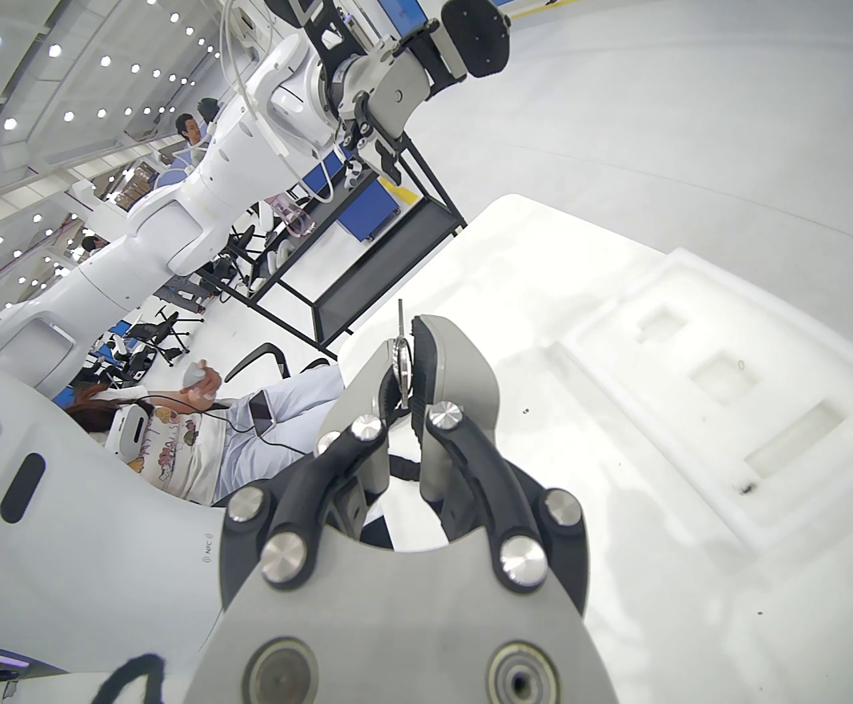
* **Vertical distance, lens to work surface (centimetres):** 46.4
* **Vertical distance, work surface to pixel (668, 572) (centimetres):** 0.0
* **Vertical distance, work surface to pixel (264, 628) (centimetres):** 42.2
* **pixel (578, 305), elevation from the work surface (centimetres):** 0.0
